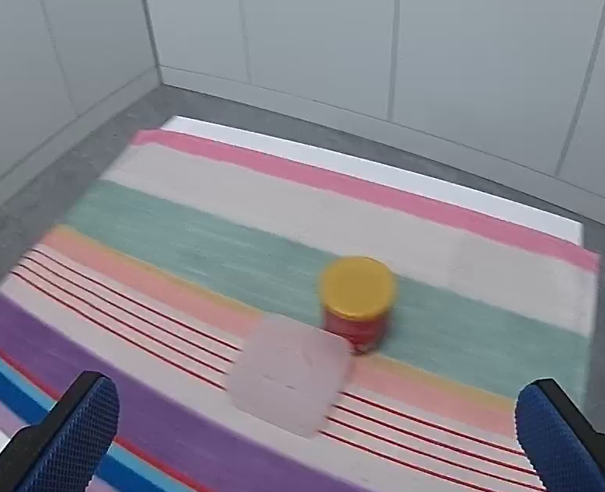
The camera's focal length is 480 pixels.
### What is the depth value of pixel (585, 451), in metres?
Maybe 0.072 m.

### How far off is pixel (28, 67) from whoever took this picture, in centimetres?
The depth is 114.1 cm.

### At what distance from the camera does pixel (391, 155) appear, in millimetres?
1291 mm.

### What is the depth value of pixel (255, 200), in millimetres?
Maybe 512 mm.

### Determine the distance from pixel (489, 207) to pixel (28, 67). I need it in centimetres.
That's roughly 127.7 cm.

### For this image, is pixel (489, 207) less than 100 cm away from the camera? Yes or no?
yes

